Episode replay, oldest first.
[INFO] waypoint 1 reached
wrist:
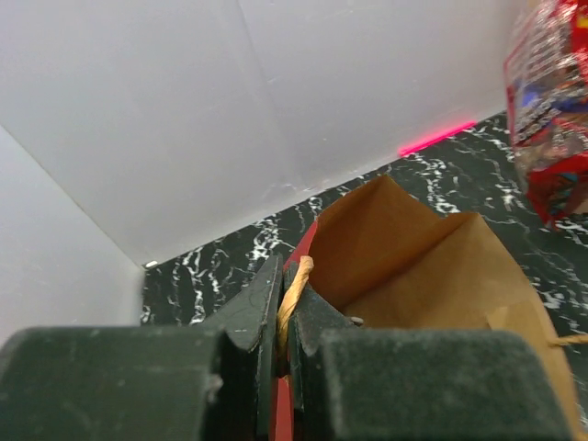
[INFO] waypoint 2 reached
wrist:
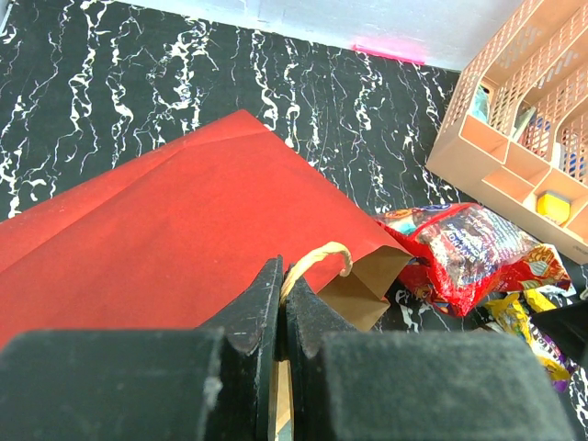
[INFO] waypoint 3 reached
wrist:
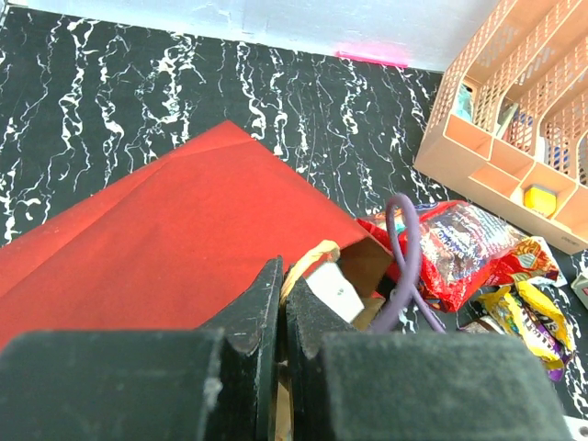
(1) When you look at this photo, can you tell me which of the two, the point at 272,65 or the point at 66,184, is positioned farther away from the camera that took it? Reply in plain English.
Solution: The point at 272,65 is farther.
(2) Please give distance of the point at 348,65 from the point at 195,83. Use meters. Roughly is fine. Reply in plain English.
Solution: They're about 0.31 m apart.
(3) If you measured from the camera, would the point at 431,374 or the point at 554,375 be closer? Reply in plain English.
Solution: The point at 431,374, by the look of it.
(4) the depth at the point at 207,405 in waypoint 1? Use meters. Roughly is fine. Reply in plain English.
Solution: It's 0.03 m away.
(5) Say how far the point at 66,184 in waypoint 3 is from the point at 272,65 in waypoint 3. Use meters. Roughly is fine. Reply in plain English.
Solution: It comes to 0.41 m.
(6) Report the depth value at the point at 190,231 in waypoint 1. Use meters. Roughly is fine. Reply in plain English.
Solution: About 0.74 m from the camera.
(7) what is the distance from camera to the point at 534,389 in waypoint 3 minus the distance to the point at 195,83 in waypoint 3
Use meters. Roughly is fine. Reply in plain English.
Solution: About -0.56 m.
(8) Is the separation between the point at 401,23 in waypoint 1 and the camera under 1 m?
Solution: Yes.
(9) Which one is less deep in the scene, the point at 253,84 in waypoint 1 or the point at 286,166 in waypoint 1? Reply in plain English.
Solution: The point at 253,84 in waypoint 1 is closest.
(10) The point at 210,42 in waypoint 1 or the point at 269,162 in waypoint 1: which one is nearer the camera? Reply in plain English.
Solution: It looks like the point at 210,42 in waypoint 1 is nearer.
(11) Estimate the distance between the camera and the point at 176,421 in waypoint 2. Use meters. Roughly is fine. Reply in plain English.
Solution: Close to 0.03 m.
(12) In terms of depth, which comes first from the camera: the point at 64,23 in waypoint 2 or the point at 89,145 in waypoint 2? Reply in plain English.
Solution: That would be the point at 89,145 in waypoint 2.
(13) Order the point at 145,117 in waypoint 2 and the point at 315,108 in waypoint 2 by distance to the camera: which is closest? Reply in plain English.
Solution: Going with the point at 145,117 in waypoint 2.
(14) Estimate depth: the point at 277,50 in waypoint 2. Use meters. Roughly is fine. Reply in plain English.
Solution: Maybe 0.65 m.
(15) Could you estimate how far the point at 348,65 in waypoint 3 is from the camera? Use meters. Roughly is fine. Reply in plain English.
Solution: It's 0.72 m away.
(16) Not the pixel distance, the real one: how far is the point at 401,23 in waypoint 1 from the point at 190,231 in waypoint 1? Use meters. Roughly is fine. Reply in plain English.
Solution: About 0.54 m.
